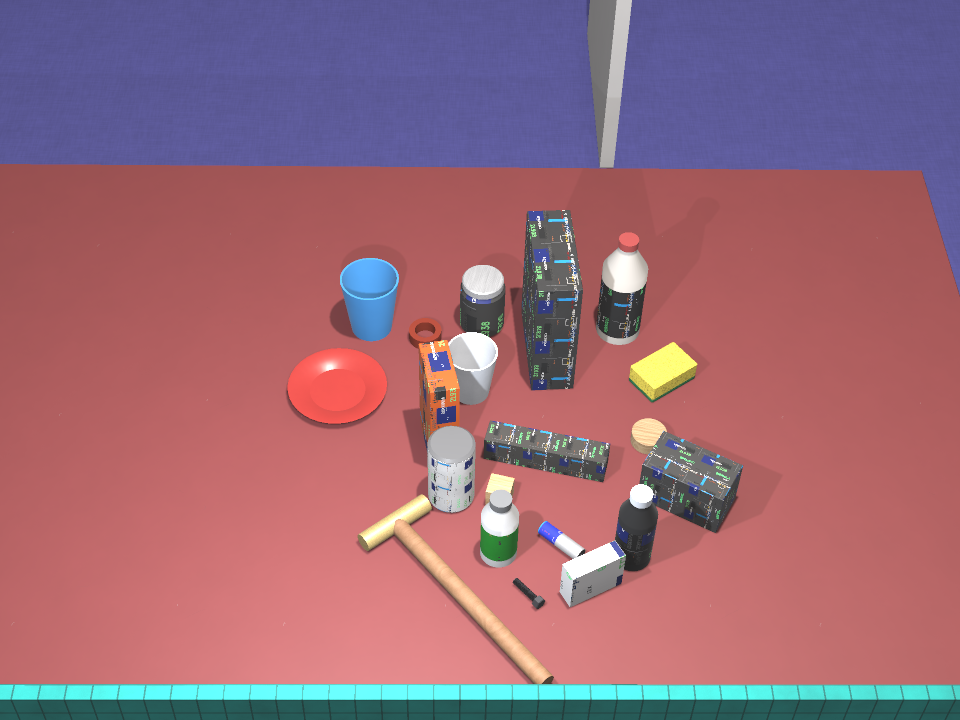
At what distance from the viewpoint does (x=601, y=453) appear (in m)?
2.159

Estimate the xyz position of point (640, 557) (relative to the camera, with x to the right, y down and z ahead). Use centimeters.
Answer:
(21.9, 26.9, 205.8)

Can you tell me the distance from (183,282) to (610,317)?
69.0 cm

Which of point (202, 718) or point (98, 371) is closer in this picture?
point (202, 718)

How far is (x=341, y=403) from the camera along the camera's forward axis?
2266 mm

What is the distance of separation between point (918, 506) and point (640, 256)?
54.1cm

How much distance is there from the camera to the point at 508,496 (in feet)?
6.585

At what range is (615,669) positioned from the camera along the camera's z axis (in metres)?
1.980

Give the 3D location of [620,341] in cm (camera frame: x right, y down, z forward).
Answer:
(21.9, -2.9, 235.4)

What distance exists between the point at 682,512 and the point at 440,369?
0.398 metres

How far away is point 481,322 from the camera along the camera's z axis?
2331 mm

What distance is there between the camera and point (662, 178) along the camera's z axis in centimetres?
262.0

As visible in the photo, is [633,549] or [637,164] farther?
[637,164]

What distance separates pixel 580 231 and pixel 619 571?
70.0 cm

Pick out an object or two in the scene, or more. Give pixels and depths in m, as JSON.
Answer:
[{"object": "bottle", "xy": [499, 530], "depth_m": 2.016}]

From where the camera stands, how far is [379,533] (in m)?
2.087

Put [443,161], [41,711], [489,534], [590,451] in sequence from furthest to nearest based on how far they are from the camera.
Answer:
[443,161] → [590,451] → [489,534] → [41,711]

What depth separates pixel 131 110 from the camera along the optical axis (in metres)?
3.893
